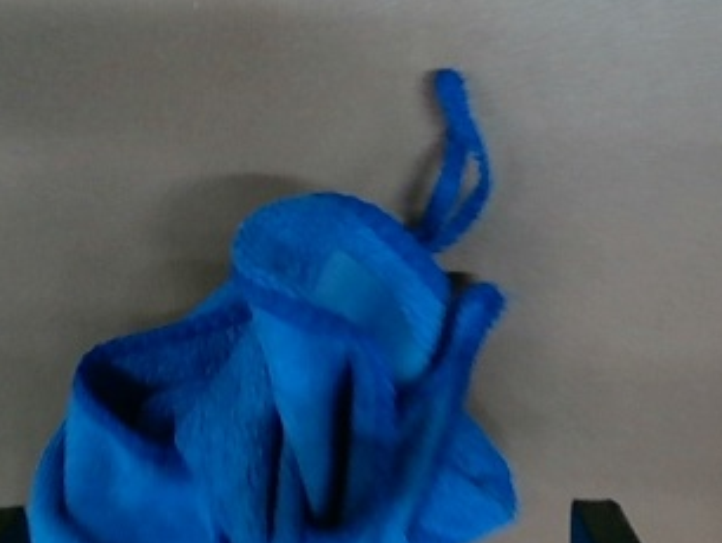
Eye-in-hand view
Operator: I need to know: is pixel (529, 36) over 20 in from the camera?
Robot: No
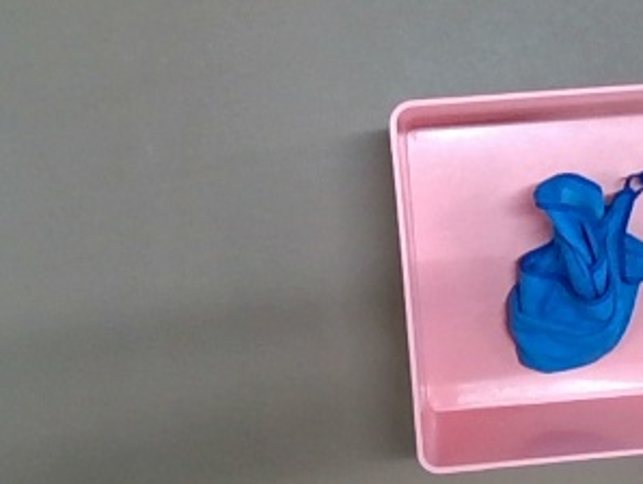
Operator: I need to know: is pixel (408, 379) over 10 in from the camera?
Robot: Yes
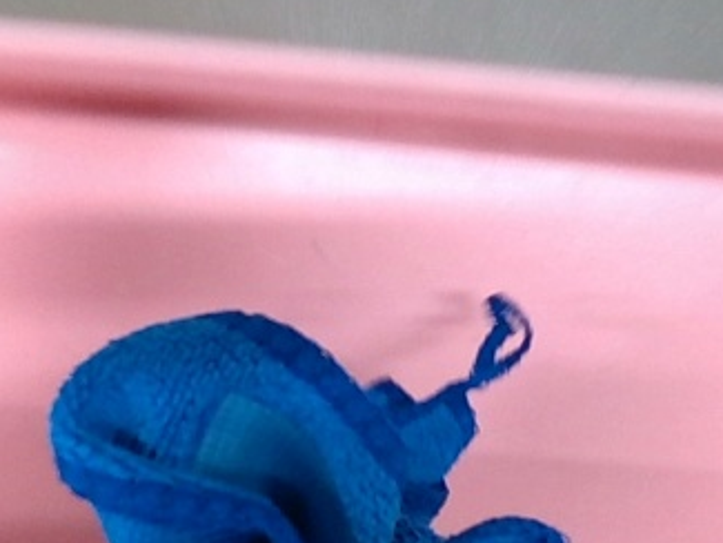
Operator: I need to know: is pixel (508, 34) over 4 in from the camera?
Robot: Yes
